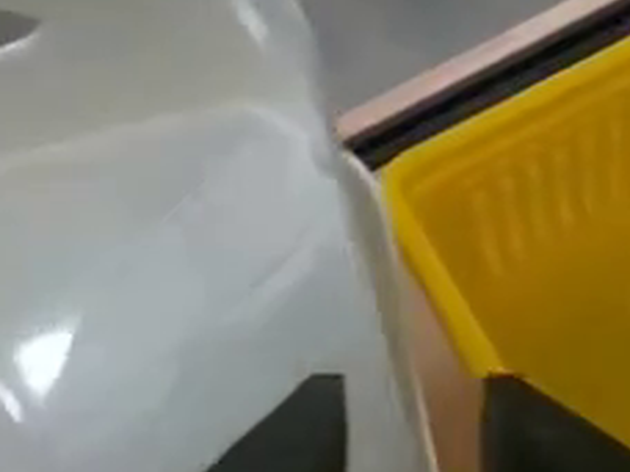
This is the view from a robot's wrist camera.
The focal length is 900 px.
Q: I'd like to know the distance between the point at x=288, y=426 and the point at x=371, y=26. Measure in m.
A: 1.46 meters
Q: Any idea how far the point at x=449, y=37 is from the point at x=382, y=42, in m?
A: 0.11 meters
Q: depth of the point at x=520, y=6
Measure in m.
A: 1.43 meters
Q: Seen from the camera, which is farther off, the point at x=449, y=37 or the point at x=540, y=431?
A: The point at x=449, y=37
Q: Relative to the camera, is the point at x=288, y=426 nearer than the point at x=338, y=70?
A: Yes
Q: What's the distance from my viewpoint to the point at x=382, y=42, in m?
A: 1.47 meters
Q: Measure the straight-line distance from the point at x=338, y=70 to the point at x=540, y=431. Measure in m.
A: 1.42 meters
